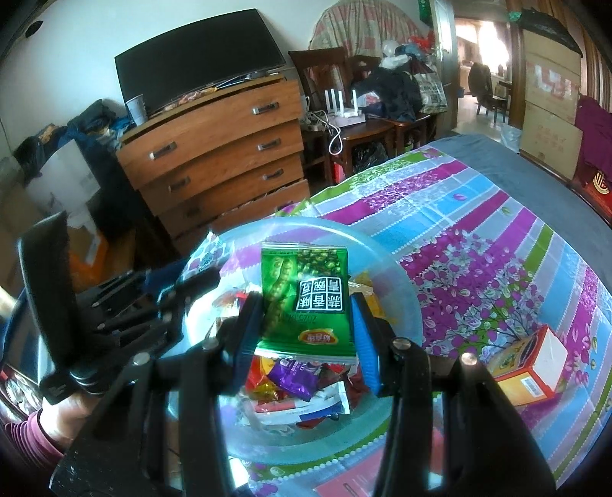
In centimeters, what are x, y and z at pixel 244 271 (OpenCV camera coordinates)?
(-11.4, 5.8, 46.8)

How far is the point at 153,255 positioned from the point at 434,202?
1.174 meters

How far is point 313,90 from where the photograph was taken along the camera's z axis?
1277 mm

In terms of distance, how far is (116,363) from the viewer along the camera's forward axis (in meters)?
0.085

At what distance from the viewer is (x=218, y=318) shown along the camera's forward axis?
34.9 cm

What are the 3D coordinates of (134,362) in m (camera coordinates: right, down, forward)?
(-0.062, 0.044, 0.063)

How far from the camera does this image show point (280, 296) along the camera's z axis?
0.121 metres

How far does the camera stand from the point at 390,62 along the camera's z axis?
1.278 m

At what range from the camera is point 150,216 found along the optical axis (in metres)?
0.935

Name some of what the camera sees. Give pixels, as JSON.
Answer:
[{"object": "carton", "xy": [530, 367]}]

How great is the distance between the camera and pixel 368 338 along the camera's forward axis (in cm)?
8.5

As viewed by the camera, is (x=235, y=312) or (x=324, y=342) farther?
(x=235, y=312)

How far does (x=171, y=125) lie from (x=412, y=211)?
847mm

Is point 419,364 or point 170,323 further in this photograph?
point 170,323

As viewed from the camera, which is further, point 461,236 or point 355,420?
point 461,236

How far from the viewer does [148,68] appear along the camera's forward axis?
73.8cm

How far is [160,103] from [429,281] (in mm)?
1221

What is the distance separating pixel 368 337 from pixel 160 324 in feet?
0.386
